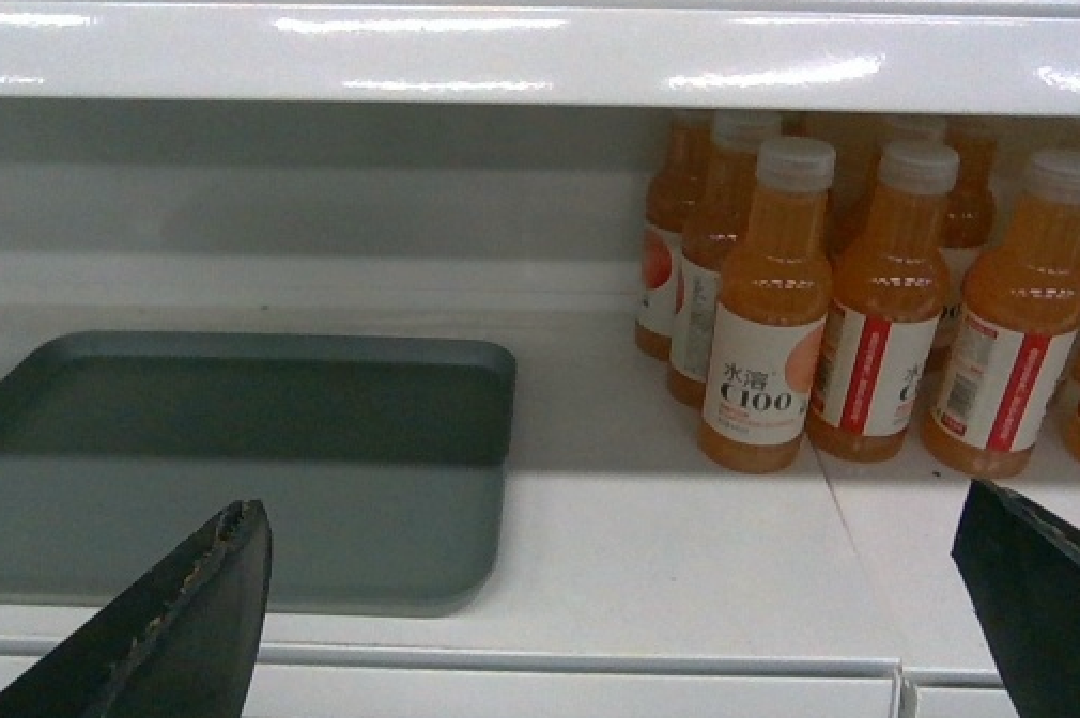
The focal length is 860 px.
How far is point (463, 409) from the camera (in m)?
0.573
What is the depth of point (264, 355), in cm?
62.3
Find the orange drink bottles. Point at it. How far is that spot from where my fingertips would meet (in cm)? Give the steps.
Where the fingertips would meet: pixel (613, 523), depth ~ 10.1 cm
Orange drink bottles: pixel (882, 325), depth ~ 48.2 cm
Forward = object depth - fingertip depth = 48.2 - 10.1 = 38.1 cm
Right of the fingertips ~ 18.5 cm
Down from the fingertips ~ -2.5 cm
Straight-line distance = sqrt(forward**2 + right**2 + down**2) = sqrt(38.1**2 + 18.5**2 + (-2.5)**2) = 42.4 cm
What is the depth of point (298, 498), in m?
0.488
